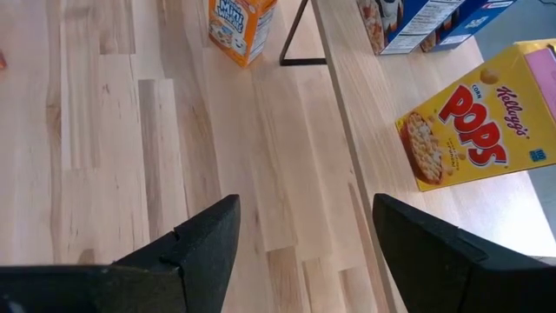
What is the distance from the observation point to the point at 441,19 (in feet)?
0.813

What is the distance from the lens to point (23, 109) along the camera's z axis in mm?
331

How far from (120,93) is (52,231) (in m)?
0.179

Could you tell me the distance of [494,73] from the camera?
0.177 m

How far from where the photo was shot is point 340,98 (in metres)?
0.272

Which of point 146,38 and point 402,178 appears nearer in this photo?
point 402,178

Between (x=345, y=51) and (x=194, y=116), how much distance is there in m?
0.213

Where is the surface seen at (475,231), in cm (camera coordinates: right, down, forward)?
(18.1, 7.0, 26.3)

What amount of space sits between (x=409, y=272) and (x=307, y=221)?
0.303 m

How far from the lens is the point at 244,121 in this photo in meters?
0.395

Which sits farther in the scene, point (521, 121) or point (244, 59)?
point (244, 59)

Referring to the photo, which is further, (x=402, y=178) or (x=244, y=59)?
(x=244, y=59)

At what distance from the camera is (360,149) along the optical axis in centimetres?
25.7

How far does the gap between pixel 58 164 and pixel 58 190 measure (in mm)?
31

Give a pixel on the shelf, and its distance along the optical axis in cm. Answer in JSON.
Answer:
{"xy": [347, 113], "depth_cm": 26.4}

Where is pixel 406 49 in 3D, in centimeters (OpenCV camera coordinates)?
(12.6, -11.1, 28.8)

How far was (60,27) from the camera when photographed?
1.204 ft

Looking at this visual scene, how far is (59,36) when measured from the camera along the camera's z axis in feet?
1.195
